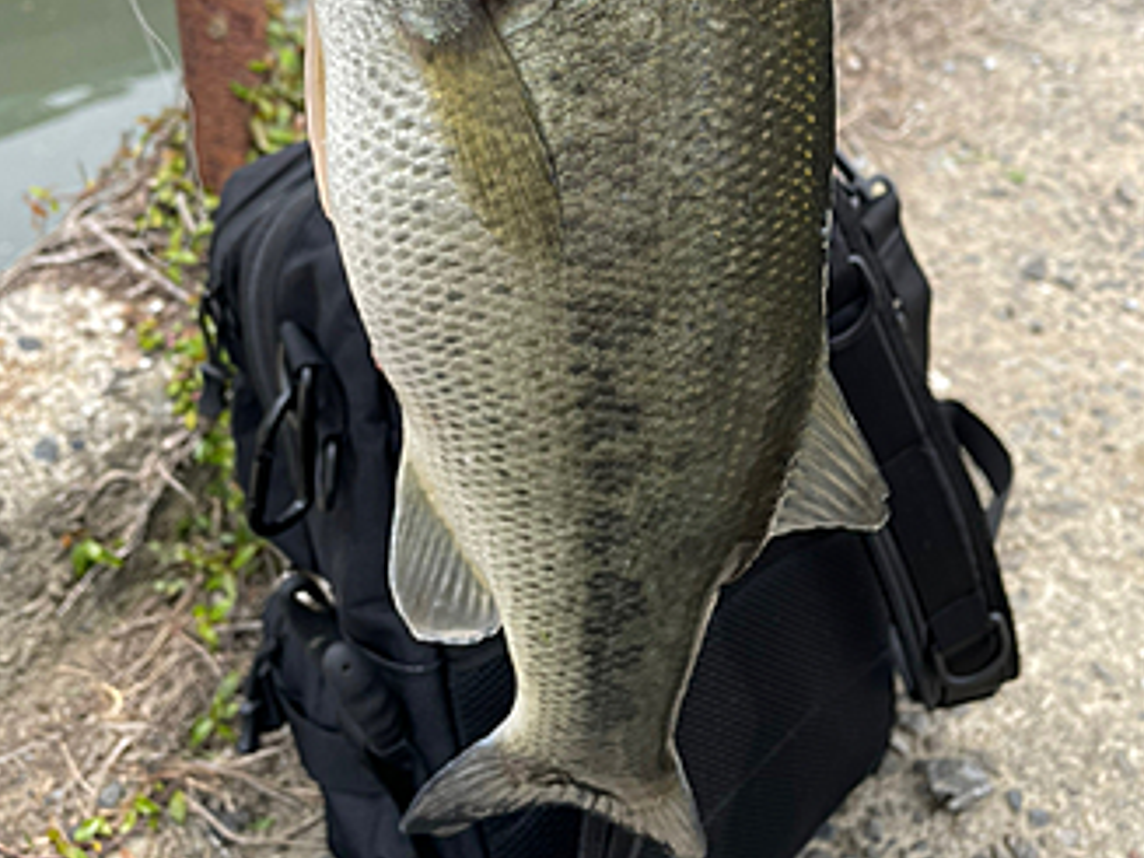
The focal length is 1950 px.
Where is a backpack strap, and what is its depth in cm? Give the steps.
Position in the image: (921, 464)
Endpoints: (851, 169), (970, 702)
Size in pixels = √((970 - 851)² + (702 - 169)²) = 546 px
Actual size ≈ 26.1 cm
Depth = focal length · actual size / size in pixels = 1950 · 26.1 / 546 = 93.2 cm
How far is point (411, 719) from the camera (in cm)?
84.1
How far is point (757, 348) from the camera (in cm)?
61.1
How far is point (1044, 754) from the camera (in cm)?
102.4
